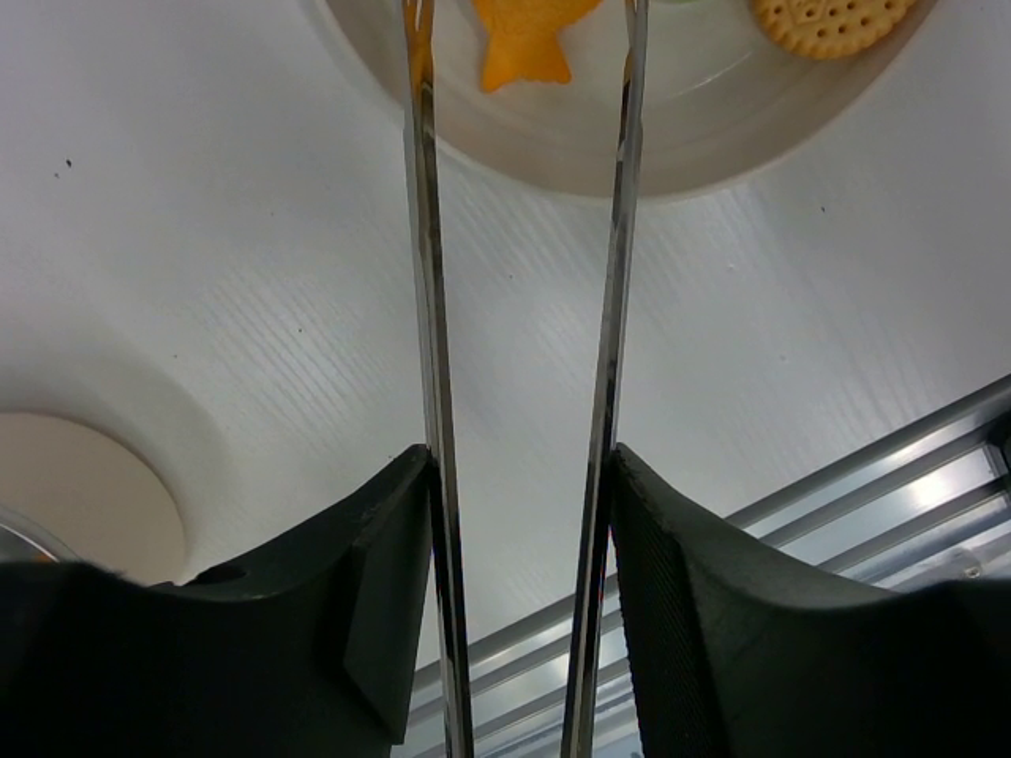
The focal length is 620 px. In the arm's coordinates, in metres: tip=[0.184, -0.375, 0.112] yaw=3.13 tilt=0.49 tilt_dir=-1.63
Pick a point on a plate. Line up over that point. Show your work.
Plate: pixel (732, 101)
Spot straight below the gripper: (513, 334)
Gap right in the image ≈ 0.072 m
Gap up in the image ≈ 0.083 m
Image right, in the arm's axes = (cos(yaw), sin(yaw)) = (cos(3.13), sin(3.13)) = (-1.000, 0.012)
Image up, in the arm's axes = (-sin(yaw), cos(yaw)) = (-0.012, -1.000)
Move = gap right · image right + gap up · image up = 0.072 · (-1.000, 0.012) + 0.083 · (-0.012, -1.000) = (-0.073, -0.082) m
Target = tip + move = (0.184, -0.375) + (-0.073, -0.082) = (0.111, -0.457) m
Length of the move = √((-0.073)² + (-0.082)²) = 0.110 m
Already lined up (within 0.02 m)? 0.110 ≥ 0.02, so no
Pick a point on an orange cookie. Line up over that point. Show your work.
Orange cookie: pixel (823, 30)
Spot straight below the gripper: (513, 334)
Gap right in the image ≈ 0.093 m
Gap up in the image ≈ 0.101 m
Image right, in the arm's axes = (cos(yaw), sin(yaw)) = (cos(3.13), sin(3.13)) = (-1.000, 0.012)
Image up, in the arm's axes = (-sin(yaw), cos(yaw)) = (-0.012, -1.000)
Move = gap right · image right + gap up · image up = 0.093 · (-1.000, 0.012) + 0.101 · (-0.012, -1.000) = (-0.094, -0.100) m
Target = tip + move = (0.184, -0.375) + (-0.094, -0.100) = (0.090, -0.475) m
Length of the move = √((-0.094)² + (-0.100)²) = 0.137 m
Already lined up (within 0.02 m)? 0.137 ≥ 0.02, so no
